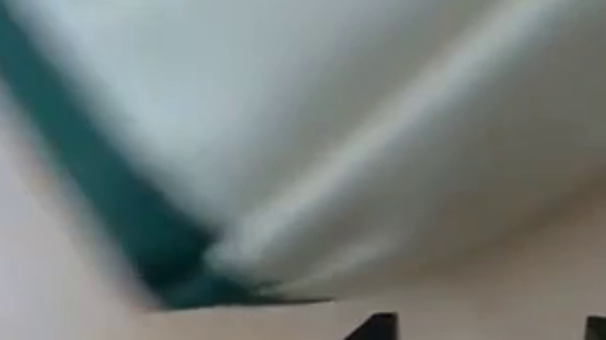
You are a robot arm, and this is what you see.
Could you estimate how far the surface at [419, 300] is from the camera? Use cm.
16.2 cm
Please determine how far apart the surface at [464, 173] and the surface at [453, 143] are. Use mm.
8 mm
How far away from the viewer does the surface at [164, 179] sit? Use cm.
10.6 cm
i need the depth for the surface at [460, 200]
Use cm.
11.1 cm
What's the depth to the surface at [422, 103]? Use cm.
9.5 cm
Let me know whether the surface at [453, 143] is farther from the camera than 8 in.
no
